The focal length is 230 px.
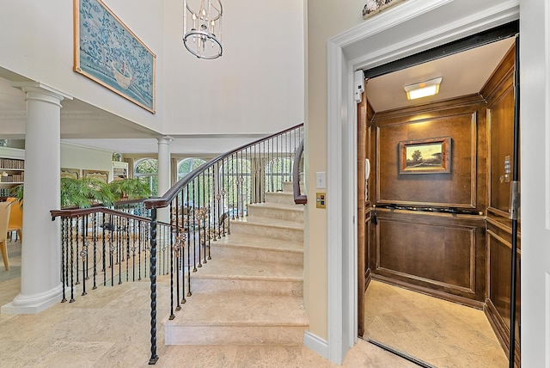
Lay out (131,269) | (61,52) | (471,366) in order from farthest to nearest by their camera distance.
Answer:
(131,269) > (61,52) > (471,366)

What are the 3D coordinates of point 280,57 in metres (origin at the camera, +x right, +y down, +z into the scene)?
(0.12, -2.67, 4.76)

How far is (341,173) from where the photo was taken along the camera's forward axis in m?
1.46

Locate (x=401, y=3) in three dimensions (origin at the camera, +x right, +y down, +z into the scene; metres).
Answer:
(0.67, -0.95, 1.19)

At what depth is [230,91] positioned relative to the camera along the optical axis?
478 centimetres

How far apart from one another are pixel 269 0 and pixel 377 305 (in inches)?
228

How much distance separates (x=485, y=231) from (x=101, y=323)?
3.54 metres

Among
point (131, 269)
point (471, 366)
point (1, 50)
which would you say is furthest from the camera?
point (131, 269)

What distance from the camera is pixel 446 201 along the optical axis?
2.39 m

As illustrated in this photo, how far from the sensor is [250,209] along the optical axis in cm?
314

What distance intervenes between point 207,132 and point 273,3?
3060mm

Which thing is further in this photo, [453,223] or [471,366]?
[453,223]

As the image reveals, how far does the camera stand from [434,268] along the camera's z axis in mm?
2439

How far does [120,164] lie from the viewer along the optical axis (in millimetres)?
9586

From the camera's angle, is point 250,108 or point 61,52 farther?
point 250,108

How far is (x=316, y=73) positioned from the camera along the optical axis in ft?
4.99

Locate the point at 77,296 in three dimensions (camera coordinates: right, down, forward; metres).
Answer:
(-2.14, 1.22, 2.45)

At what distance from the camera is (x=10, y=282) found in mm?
2842

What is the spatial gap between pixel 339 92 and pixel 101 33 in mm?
3661

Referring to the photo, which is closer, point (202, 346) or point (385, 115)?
point (202, 346)

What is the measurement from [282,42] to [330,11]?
3811mm

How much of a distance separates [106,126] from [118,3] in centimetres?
213

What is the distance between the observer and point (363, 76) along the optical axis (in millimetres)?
1573
